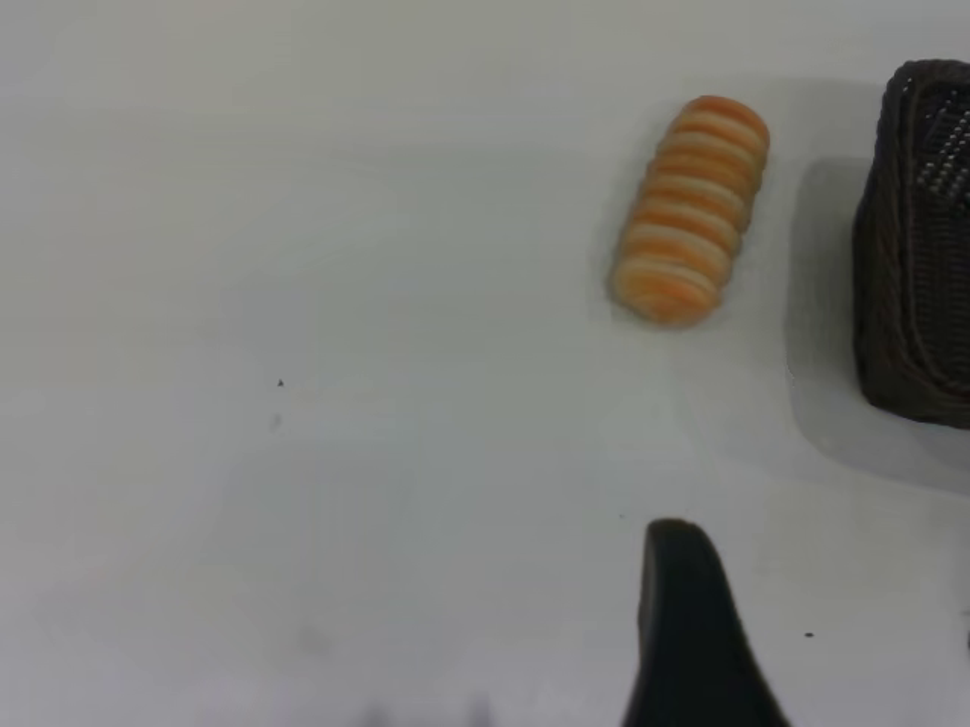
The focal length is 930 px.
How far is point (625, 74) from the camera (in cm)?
58.6
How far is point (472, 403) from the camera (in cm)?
49.9
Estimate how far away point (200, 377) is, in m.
0.493
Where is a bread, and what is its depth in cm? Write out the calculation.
Pixel: (690, 211)
Edges: (638, 190), (746, 232)
Size in pixels = √((746 − 638)² + (232 − 190)²) = 116 px
Physical size ≈ 6.4 cm
Depth = focal length × physical size / size in pixels = 930 × 6.4 / 116 = 51.3 cm
